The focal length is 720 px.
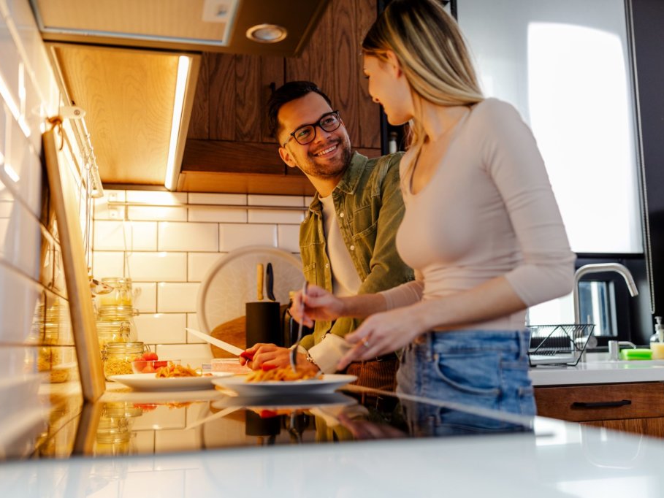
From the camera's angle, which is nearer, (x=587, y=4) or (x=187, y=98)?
(x=187, y=98)

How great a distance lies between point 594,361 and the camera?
267 cm

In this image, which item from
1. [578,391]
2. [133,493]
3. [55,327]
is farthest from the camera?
[578,391]

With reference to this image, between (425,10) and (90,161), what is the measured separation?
3.13 ft

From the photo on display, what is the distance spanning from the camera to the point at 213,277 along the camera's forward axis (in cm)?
242

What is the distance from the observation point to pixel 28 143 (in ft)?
3.40

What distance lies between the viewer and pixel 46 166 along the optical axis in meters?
1.21

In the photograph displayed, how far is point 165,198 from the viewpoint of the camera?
244cm

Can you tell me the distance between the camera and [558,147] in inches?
113

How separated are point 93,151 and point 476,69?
971 millimetres

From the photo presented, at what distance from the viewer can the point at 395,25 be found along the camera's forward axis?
1.13 metres

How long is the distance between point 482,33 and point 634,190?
88 cm

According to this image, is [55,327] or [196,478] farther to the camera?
[55,327]

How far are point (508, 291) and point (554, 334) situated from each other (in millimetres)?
1732

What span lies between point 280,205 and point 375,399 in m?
1.66

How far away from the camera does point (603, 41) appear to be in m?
2.96

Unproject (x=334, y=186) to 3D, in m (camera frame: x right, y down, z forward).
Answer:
(0.01, -0.16, 1.90)

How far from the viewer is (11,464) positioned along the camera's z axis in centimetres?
48

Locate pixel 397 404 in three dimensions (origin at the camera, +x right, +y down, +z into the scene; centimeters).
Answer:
(7, 18, 82)

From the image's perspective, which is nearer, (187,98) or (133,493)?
(133,493)

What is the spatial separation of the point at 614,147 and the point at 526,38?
0.57 m

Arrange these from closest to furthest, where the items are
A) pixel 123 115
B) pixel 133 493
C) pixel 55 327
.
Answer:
pixel 133 493 → pixel 55 327 → pixel 123 115

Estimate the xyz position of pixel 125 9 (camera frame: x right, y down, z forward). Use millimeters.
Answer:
(-291, -336, 1018)
